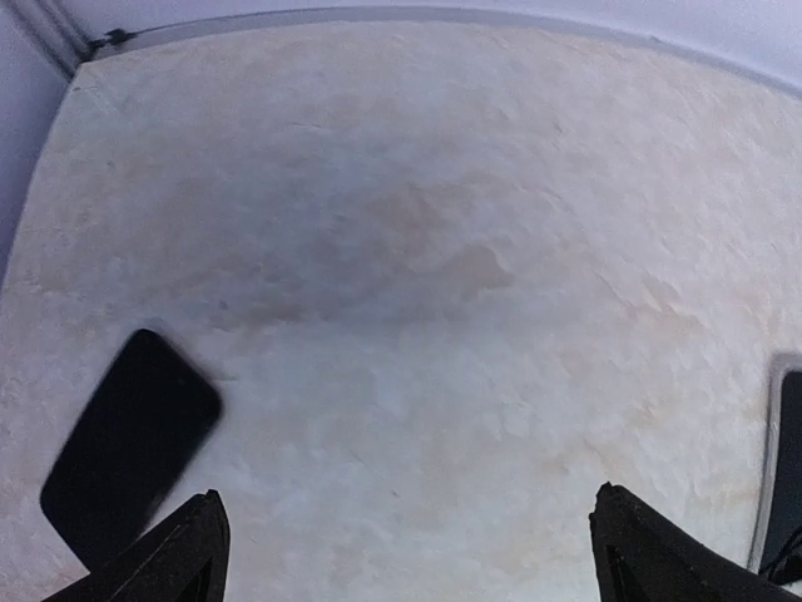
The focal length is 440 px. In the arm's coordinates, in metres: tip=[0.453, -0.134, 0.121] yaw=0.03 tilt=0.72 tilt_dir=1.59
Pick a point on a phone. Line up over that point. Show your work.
Phone: at (152, 413)
Spot straight below the gripper: (405, 468)
Gap right in the image ≈ -0.134 m
Gap up in the image ≈ 0.025 m
Image right, in the arm's axes = (cos(yaw), sin(yaw)) = (cos(0.03), sin(0.03)) = (1.000, 0.030)
Image up, in the arm's axes = (-sin(yaw), cos(yaw)) = (-0.030, 1.000)
Move = gap right · image right + gap up · image up = -0.134 · (1.000, 0.030) + 0.025 · (-0.030, 1.000) = (-0.135, 0.021) m
Goal = tip + move = (0.453, -0.134) + (-0.135, 0.021) = (0.318, -0.113) m
Distance to move = √((-0.135)² + 0.021²) = 0.137 m
Lined up before moving (within 0.02 m)? 0.137 ≥ 0.02, so no
